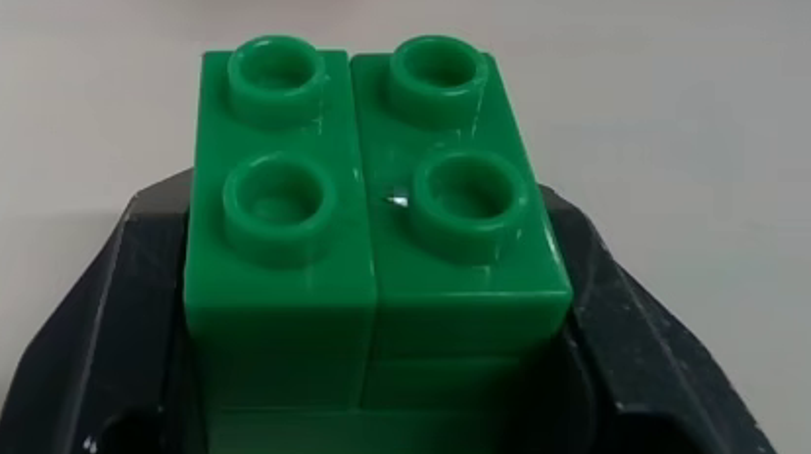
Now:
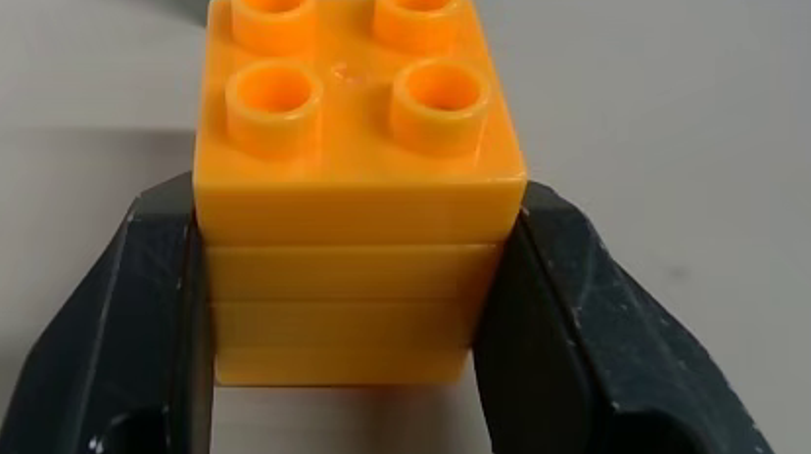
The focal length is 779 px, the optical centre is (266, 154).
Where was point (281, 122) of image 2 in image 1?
moved
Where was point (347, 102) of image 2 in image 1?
moved
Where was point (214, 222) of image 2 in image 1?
moved
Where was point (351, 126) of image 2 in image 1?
moved
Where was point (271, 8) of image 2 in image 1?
moved
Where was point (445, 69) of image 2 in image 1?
moved
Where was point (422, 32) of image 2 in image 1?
moved
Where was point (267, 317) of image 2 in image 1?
moved
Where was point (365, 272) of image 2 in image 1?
moved
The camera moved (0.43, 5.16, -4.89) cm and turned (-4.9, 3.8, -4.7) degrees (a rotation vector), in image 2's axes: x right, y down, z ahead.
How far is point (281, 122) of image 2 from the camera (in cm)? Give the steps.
Match in image 1: it moved, so can't triangulate
Estimated depth ≈ 7.2 cm
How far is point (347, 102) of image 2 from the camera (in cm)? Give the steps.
Match in image 1: it moved, so can't triangulate
Estimated depth ≈ 8.0 cm
